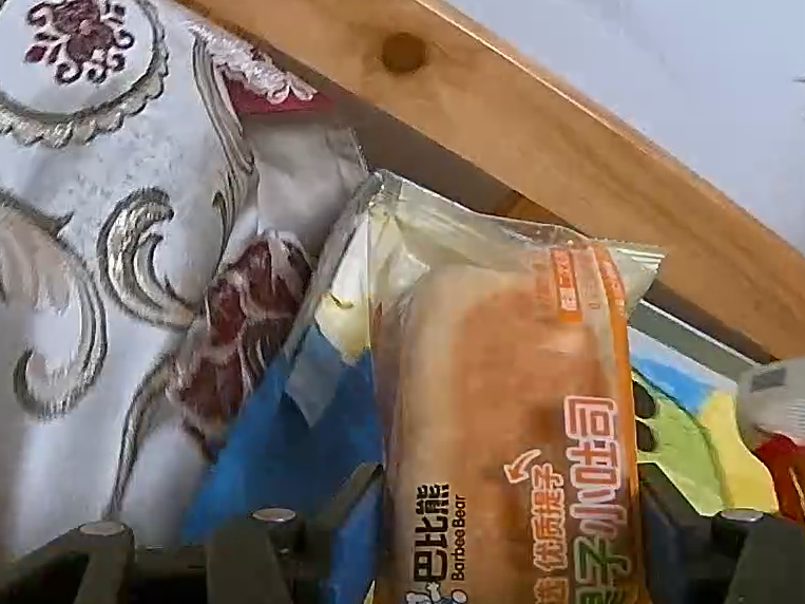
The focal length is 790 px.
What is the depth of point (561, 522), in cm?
13.5
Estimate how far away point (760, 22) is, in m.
0.420
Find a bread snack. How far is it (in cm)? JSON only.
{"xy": [509, 578], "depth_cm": 13.1}
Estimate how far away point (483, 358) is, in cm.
14.9
